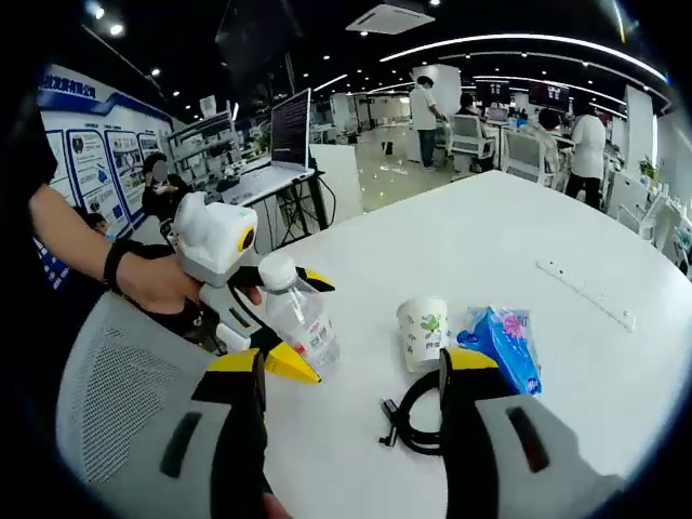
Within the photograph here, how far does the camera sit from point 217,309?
0.553ft

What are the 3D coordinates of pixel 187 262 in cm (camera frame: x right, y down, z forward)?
(-14.6, 0.6, 16.9)

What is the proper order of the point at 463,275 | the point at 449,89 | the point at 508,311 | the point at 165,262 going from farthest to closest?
the point at 449,89
the point at 463,275
the point at 508,311
the point at 165,262

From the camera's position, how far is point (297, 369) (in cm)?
16.4

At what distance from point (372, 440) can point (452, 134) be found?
9.898 feet

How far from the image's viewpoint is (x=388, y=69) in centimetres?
404.6

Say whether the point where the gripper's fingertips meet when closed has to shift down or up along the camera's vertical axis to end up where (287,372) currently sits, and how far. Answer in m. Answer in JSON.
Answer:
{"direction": "down", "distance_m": 0.041}

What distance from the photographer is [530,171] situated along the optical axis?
1486 mm

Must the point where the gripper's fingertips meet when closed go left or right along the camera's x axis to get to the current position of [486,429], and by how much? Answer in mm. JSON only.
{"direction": "right", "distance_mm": 32}

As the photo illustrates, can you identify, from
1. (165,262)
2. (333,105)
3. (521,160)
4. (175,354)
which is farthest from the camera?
(333,105)

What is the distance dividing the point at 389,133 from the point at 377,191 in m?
2.481

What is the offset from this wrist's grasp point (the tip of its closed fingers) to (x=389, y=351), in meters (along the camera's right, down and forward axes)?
(0.042, 0.074, 0.156)

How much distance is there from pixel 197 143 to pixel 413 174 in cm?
425.0

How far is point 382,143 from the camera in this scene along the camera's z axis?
446.5cm

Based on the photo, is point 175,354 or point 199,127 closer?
point 175,354

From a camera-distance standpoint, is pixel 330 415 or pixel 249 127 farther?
pixel 249 127

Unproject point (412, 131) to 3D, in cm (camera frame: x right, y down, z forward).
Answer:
(112.2, -221.9, 356.8)

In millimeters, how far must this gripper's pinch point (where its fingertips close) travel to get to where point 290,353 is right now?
80

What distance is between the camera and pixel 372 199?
274.5cm

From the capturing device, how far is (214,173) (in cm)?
391.3

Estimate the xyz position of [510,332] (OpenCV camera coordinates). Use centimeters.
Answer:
(20.7, 10.0, 22.9)

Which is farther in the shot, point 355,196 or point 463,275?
point 355,196

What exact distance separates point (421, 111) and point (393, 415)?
3.487 meters

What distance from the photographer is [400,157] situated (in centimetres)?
432.2

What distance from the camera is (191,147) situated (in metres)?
3.475

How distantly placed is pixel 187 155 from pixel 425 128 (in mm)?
4474

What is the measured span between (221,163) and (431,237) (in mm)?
4804
